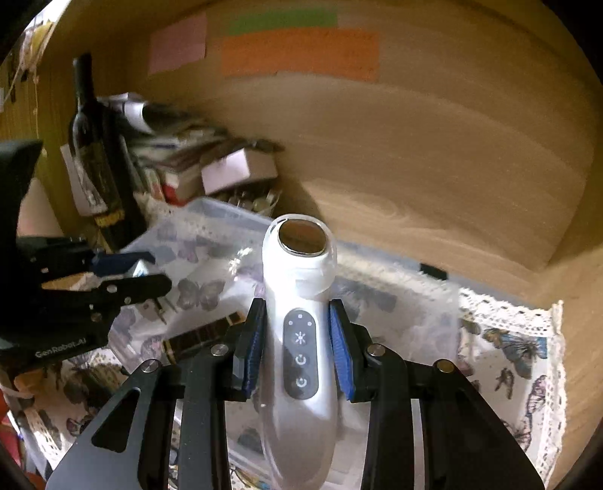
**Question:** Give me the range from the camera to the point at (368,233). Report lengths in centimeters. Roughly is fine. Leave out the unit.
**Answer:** 31

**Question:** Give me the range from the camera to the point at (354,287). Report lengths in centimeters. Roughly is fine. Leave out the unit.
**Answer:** 23

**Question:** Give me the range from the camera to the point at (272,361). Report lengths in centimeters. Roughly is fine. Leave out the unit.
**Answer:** 10

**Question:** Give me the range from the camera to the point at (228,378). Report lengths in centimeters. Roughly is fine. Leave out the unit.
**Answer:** 7

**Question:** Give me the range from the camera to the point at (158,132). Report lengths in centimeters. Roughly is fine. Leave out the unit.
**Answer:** 23

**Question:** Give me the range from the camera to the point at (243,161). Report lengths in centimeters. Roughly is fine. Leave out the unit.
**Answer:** 24

